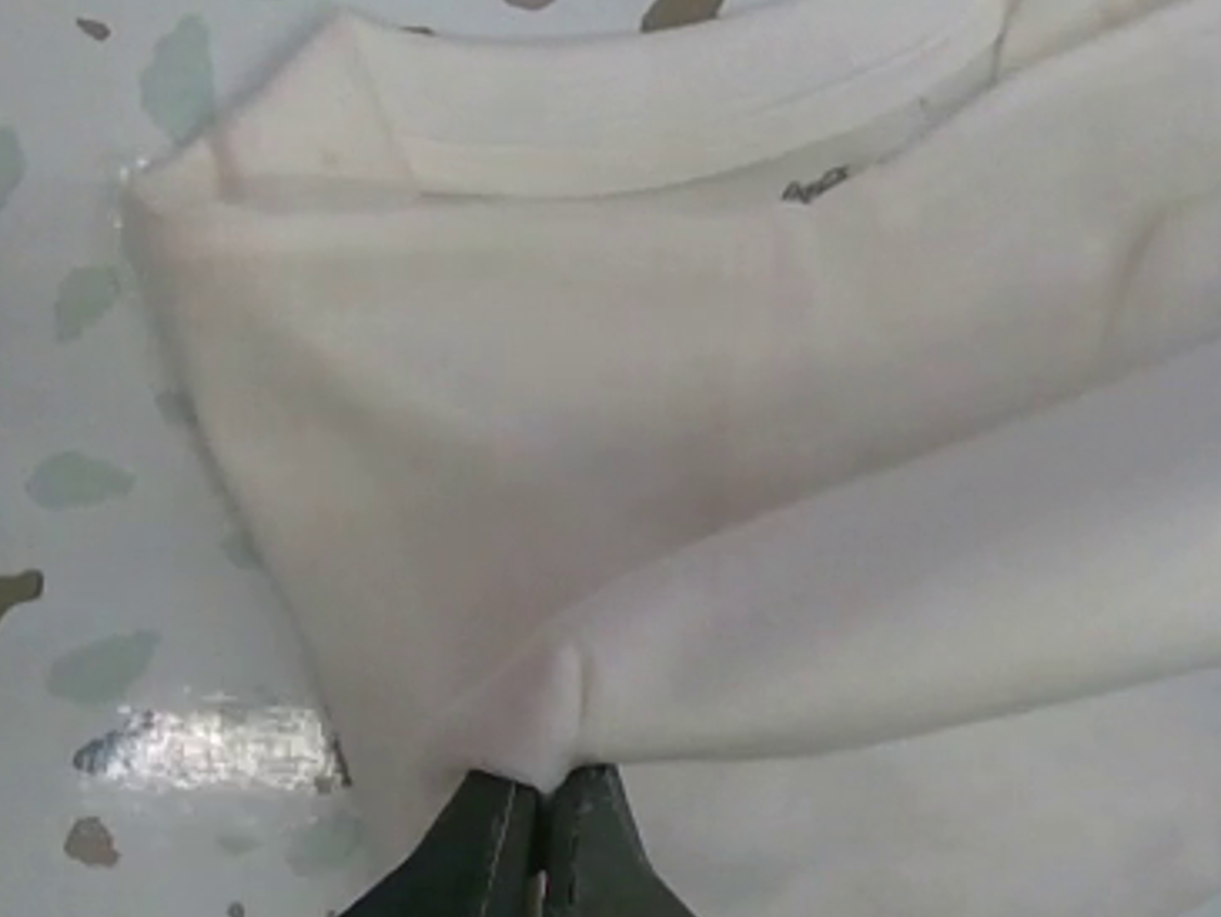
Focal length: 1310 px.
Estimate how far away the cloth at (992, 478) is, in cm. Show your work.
True size ≈ 21.9 cm
Opposite edges: (791, 0), (1174, 910)
Size in the image = √((1174 - 791)² + (910 - 0)²) = 987 px
Depth = focal length × true size / size in the image = 1310 × 21.9 / 987 = 29.1 cm
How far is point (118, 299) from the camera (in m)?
0.231
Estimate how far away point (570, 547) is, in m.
0.266
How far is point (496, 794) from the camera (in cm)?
12.4
